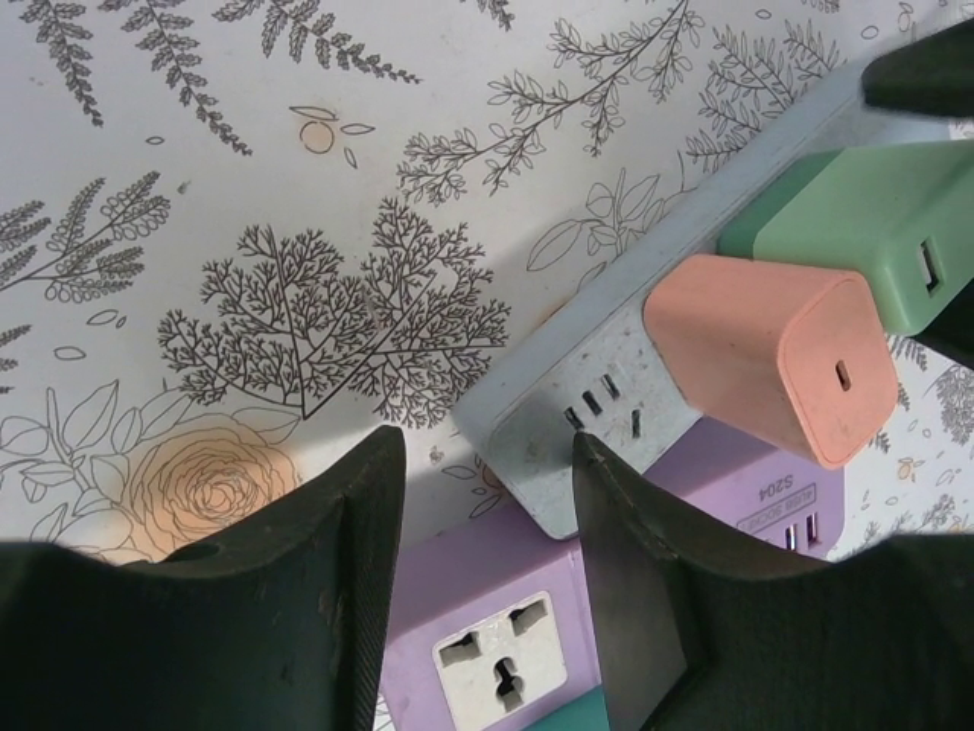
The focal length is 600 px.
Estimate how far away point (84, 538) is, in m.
0.137
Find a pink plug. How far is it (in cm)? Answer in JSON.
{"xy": [769, 358], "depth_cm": 11.6}
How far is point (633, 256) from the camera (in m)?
0.168
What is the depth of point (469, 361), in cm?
16.6
